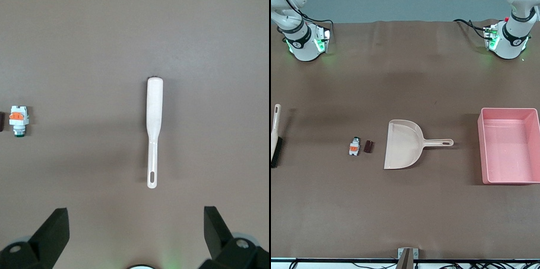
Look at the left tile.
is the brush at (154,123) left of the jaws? No.
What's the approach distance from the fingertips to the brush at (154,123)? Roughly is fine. Looks like 426 mm.
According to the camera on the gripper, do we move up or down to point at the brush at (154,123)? Shift up, then it points at the brush at (154,123).
